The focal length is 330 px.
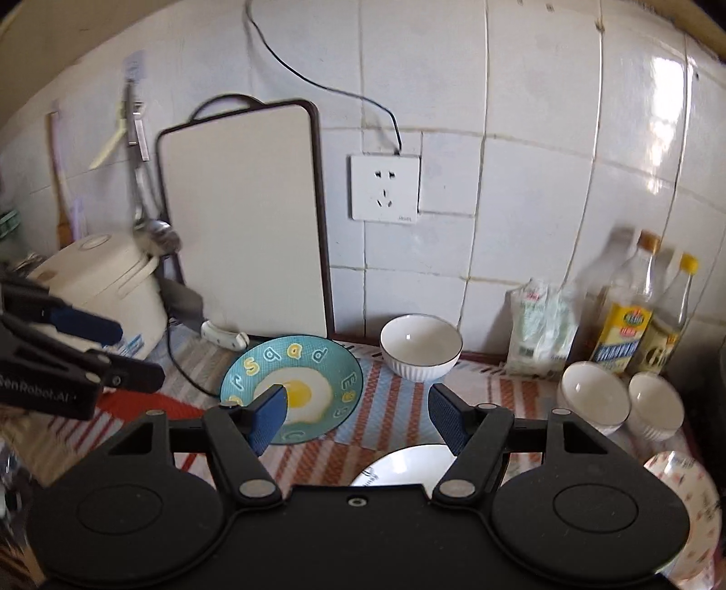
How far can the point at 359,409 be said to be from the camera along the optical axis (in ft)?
1.457

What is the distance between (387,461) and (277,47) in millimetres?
518

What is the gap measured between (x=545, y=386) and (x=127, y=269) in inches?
26.72

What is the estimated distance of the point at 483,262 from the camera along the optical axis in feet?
1.456

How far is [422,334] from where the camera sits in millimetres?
508

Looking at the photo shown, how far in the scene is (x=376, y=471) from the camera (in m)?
0.341

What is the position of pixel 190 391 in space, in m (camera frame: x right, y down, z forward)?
(-0.257, 0.118, 0.469)

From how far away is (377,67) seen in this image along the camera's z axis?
0.318m

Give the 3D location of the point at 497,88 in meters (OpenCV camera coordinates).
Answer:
(0.164, -0.264, 0.301)

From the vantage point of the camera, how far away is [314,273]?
0.471m

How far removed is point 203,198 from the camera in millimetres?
448

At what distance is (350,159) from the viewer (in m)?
0.394

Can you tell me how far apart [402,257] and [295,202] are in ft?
0.549

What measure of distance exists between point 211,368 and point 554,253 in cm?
54.8

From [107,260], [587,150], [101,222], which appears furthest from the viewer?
[101,222]

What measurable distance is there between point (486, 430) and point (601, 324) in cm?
47.6

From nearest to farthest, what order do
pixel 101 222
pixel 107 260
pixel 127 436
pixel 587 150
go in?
1. pixel 127 436
2. pixel 587 150
3. pixel 107 260
4. pixel 101 222

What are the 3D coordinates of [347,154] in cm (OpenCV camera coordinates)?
(-1.2, -20.6, 39.5)

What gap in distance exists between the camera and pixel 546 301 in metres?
0.438

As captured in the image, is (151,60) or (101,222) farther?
(101,222)

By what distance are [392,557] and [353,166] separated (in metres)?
0.422

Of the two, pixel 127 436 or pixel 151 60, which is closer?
pixel 127 436
